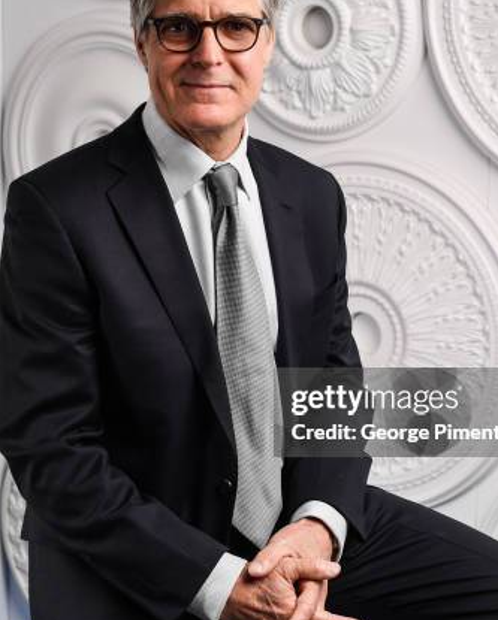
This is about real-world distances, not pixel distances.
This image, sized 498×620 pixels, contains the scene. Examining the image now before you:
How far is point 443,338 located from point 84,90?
42.7 inches

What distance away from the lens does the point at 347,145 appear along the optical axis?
2374 mm

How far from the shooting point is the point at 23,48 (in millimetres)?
2743

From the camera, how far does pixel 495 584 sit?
161cm

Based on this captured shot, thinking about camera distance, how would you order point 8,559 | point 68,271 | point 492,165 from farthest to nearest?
1. point 8,559
2. point 492,165
3. point 68,271

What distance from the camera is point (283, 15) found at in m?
2.35

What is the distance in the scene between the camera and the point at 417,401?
239 centimetres

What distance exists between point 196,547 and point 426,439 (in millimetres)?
1052

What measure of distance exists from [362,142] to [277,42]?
30 centimetres

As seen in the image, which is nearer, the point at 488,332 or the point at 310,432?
the point at 310,432

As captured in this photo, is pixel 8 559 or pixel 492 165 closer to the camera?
pixel 492 165

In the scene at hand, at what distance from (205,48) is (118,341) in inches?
17.6

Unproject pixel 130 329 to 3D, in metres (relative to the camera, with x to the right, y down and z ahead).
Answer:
(-0.17, 0.03, 1.50)

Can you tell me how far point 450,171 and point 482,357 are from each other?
0.41 m

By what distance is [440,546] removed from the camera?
1.65m

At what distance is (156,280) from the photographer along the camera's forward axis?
4.99ft

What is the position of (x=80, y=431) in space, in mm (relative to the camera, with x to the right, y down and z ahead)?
(-235, 168, 1504)

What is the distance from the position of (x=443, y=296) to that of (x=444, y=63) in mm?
501

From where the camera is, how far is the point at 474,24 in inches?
85.7

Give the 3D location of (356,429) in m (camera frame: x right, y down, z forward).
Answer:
(0.17, 0.19, 1.72)

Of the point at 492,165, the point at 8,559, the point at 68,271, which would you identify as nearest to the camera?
the point at 68,271

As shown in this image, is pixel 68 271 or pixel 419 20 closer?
pixel 68 271

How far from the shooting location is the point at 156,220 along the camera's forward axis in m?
1.56
